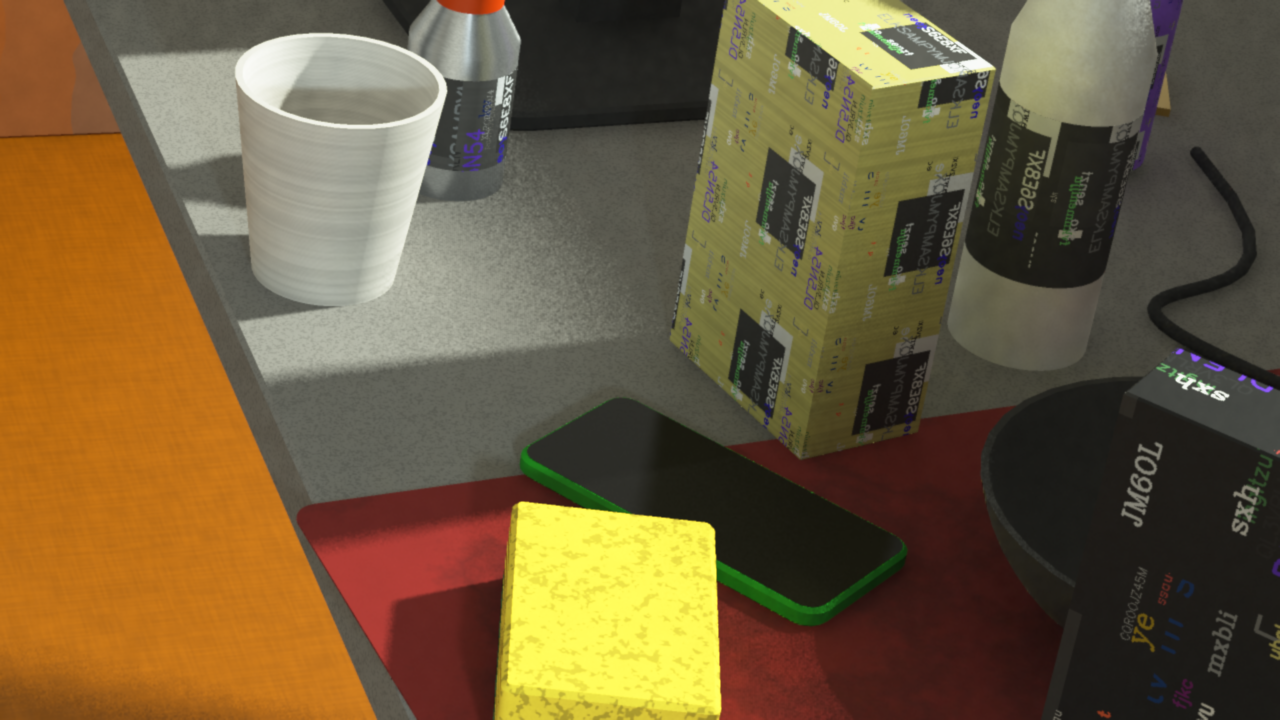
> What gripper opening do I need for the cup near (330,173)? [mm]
73 millimetres
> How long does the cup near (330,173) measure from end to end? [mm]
112 millimetres
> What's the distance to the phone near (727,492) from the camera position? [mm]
1159 millimetres
